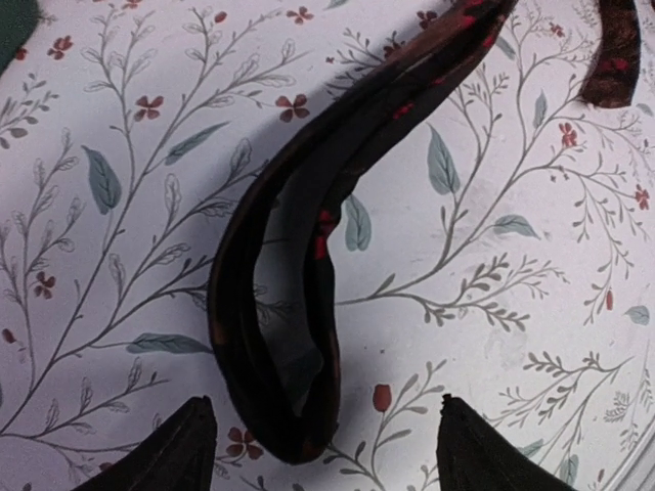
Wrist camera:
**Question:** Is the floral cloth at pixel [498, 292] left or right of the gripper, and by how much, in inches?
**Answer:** The lateral shift required before the jaws line up with the floral cloth at pixel [498, 292] is 2.9 in right.

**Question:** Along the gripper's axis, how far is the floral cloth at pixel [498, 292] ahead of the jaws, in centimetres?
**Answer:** The forward distance from the fingertips along the gripper's axis to the floral cloth at pixel [498, 292] is 4.9 cm.

